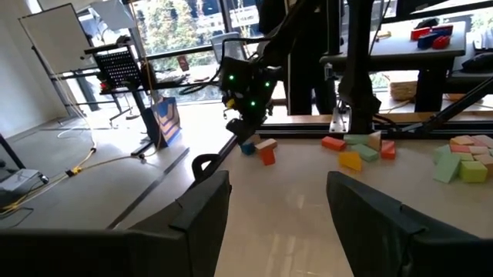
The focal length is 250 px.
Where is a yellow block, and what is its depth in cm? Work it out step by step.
Location: (350, 160)
Opposite edges: (339, 161), (361, 161)
Size in pixels = 361 - 339 = 22 px
Physical size: about 5.1 cm
Depth = focal length * physical size / size in pixels = 250 * 5.1 / 22 = 58.0 cm
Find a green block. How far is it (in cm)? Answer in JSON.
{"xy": [449, 162], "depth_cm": 49.0}
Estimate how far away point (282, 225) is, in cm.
46.1
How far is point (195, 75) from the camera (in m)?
2.347
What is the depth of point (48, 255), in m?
0.037
